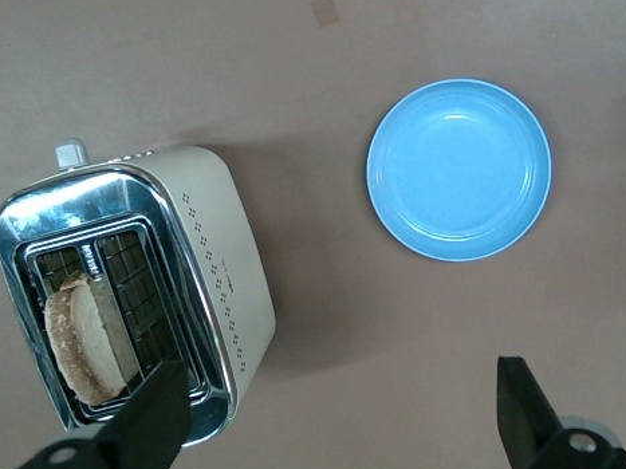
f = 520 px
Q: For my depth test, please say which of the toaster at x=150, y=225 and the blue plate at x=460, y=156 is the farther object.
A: The blue plate, it's more distant.
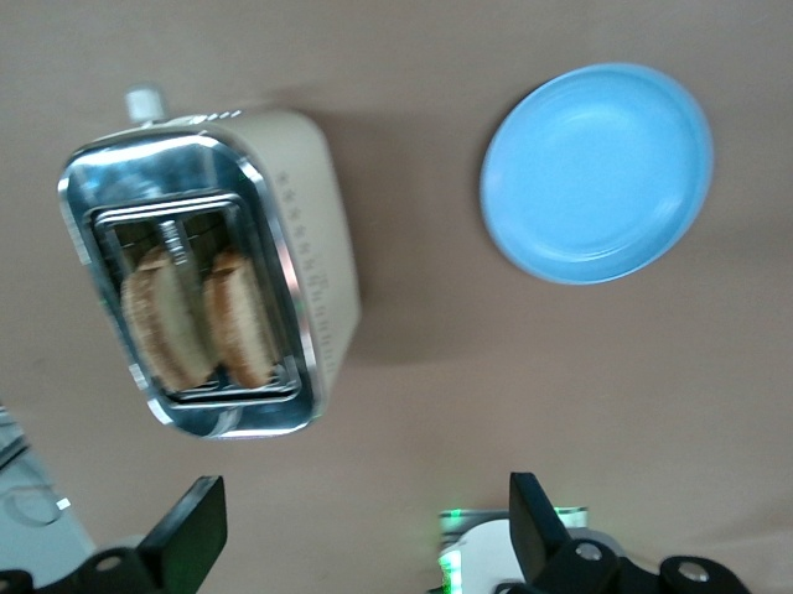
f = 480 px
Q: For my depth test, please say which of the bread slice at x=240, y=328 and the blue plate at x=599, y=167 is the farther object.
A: The blue plate, it's more distant.
